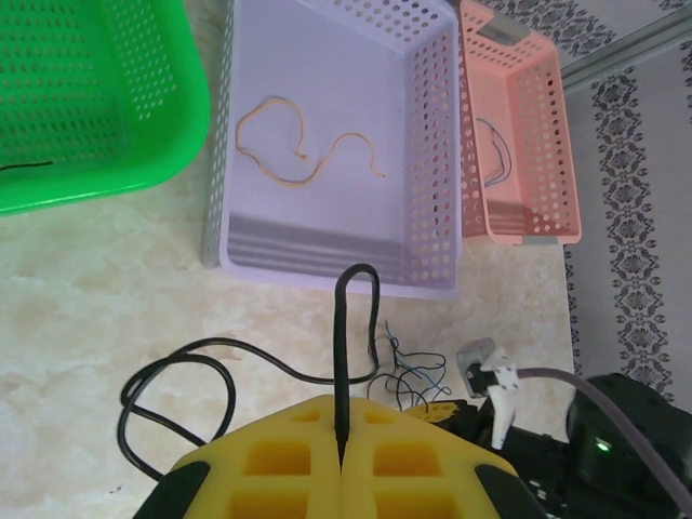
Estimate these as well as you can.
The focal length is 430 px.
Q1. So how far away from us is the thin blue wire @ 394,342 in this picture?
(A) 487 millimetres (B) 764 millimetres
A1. A

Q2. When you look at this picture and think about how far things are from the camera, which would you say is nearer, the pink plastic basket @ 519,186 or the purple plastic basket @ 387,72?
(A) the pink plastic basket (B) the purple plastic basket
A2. B

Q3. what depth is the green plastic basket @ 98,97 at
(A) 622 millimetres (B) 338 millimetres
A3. B

